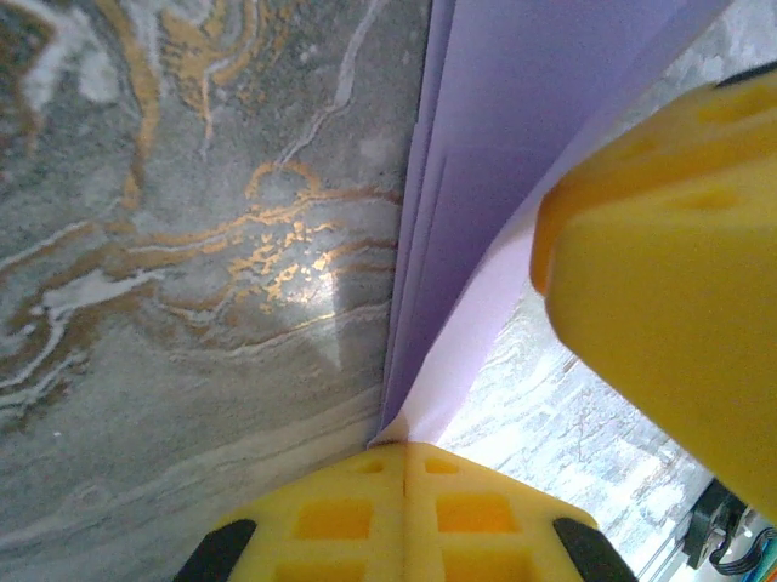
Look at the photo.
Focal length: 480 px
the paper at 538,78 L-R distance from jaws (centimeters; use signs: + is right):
+2.2
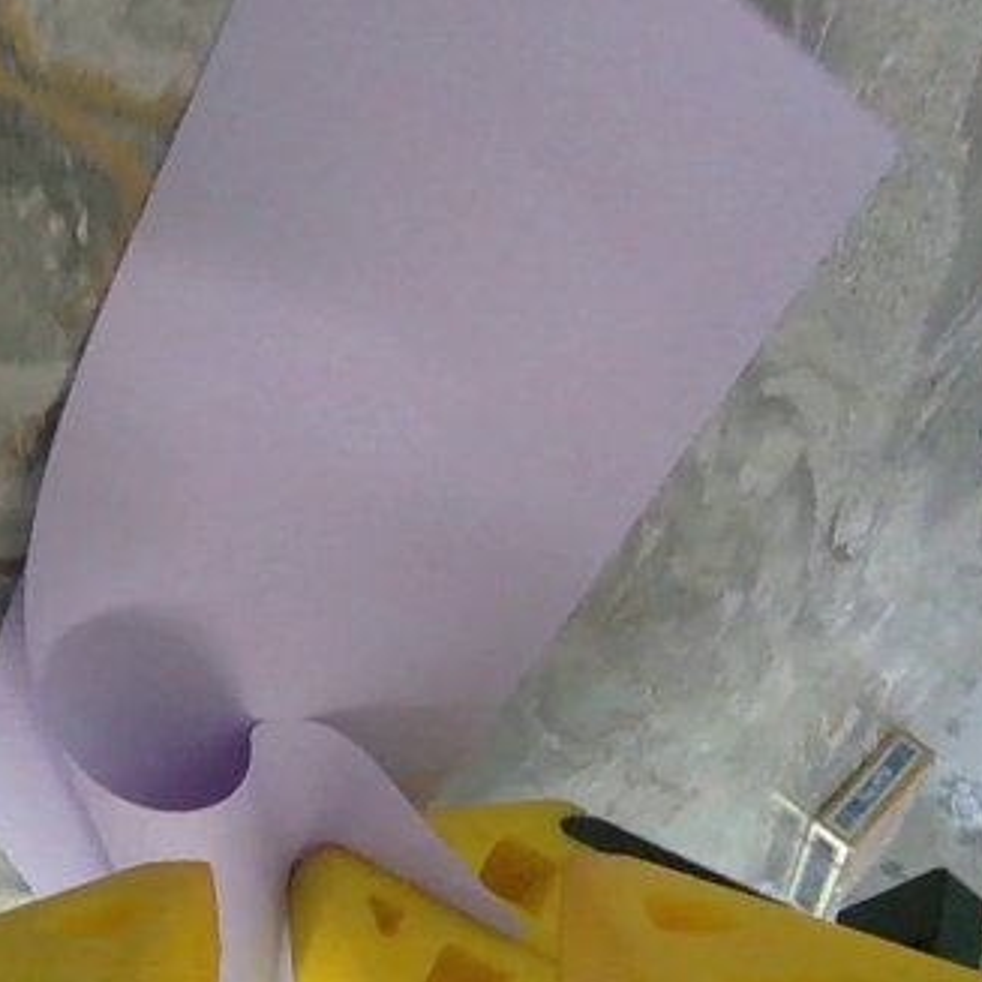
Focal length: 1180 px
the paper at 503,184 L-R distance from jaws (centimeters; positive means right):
+1.2
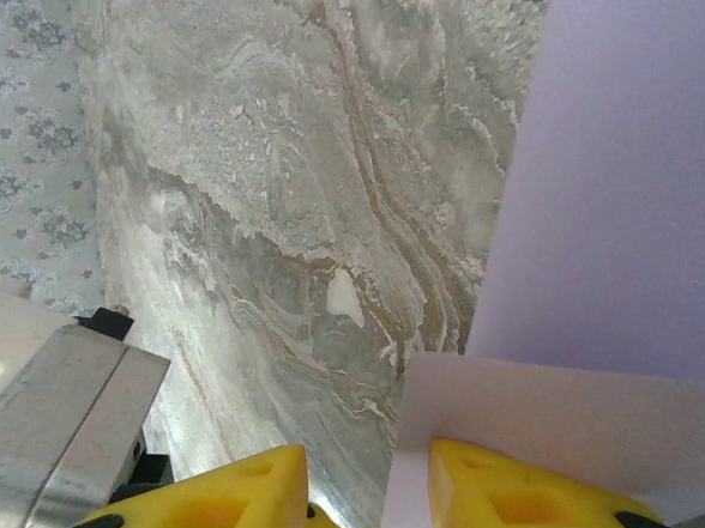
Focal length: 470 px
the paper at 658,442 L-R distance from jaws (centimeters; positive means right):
+4.2
